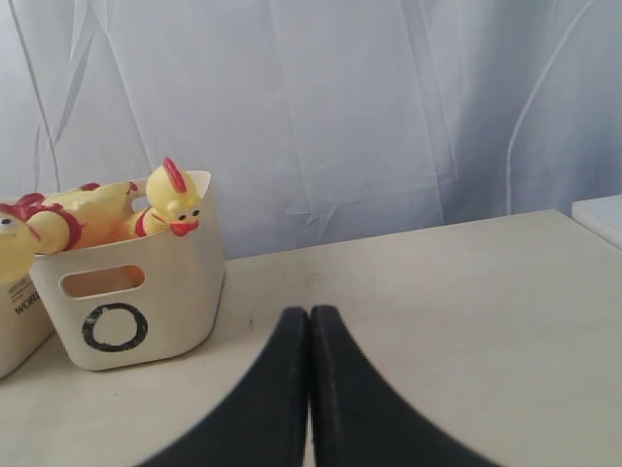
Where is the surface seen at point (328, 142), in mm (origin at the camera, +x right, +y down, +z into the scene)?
(32, -116, 784)

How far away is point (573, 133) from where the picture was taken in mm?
784

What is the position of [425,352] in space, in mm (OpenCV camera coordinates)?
(110, 132, 456)

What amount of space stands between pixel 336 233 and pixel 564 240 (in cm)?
35.8

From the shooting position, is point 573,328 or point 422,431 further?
point 573,328

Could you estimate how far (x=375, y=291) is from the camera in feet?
1.881

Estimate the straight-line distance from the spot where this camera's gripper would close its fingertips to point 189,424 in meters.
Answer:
0.349

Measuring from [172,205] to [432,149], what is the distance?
0.530 metres

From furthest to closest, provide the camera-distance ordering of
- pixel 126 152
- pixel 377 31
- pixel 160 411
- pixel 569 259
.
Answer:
1. pixel 126 152
2. pixel 377 31
3. pixel 569 259
4. pixel 160 411

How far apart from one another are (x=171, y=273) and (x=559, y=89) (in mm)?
652

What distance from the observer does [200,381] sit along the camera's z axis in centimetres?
47.0

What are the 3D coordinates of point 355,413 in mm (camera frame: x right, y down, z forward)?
(7, 30, 72)

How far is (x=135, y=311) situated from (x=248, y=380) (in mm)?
432

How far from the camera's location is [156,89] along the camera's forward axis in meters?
0.759

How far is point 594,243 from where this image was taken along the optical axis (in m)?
0.597

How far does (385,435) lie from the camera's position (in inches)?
2.57

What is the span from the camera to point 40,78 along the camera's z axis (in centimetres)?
75.6

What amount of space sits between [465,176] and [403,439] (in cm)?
78.6

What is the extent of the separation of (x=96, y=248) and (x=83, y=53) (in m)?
0.435

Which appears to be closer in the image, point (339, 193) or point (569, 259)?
point (569, 259)

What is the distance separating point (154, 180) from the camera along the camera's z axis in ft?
1.248

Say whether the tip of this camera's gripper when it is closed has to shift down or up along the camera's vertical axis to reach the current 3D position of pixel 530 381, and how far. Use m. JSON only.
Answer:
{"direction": "down", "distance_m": 0.108}

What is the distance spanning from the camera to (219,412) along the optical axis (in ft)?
0.241

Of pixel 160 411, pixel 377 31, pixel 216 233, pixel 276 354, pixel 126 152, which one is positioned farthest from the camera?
pixel 126 152

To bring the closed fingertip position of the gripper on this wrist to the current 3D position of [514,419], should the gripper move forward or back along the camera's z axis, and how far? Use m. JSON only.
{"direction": "forward", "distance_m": 0.248}

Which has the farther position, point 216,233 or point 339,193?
point 339,193

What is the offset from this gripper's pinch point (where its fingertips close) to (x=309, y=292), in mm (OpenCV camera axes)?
(1, 67, 476)
